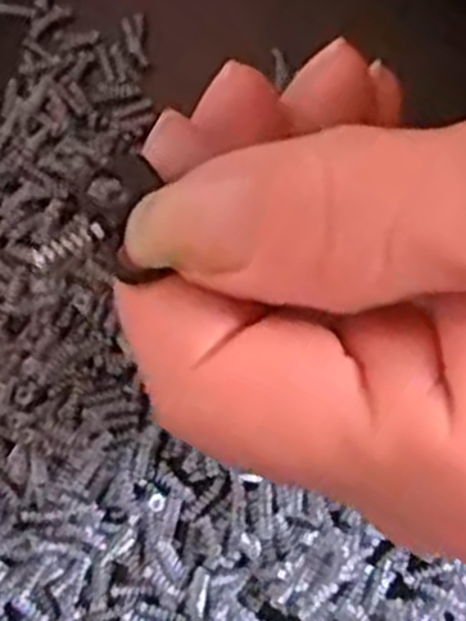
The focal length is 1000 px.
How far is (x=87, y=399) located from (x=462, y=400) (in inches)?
4.76

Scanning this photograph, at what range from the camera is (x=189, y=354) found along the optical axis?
132 millimetres

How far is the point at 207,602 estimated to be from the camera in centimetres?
21.5

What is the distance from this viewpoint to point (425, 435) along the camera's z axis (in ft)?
0.405

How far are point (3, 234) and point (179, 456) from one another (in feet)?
0.221

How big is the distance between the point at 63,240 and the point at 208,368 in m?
0.113

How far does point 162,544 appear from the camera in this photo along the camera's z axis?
22.0 centimetres

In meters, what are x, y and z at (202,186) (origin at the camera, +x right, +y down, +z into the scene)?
(-0.004, -0.017, 0.135)

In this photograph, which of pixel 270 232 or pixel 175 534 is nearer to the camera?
pixel 270 232

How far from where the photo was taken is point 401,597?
21.5 cm

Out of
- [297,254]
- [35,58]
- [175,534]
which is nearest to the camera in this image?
[297,254]

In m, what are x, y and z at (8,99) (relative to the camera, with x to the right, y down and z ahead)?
(-0.056, -0.052, 0.248)

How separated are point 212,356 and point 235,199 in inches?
0.82

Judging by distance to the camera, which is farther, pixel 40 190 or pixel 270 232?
pixel 40 190

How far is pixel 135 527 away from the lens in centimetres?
22.1

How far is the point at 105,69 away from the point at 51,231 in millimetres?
45

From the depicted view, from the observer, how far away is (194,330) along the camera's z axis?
134 mm

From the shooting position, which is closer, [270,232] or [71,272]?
[270,232]

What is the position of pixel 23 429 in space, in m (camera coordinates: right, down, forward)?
(-0.046, 0.026, 0.225)

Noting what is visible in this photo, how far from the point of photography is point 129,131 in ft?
0.800

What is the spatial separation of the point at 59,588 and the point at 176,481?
0.034 m

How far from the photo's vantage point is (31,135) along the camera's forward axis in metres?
0.244

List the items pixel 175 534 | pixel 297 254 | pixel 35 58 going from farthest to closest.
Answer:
pixel 35 58
pixel 175 534
pixel 297 254
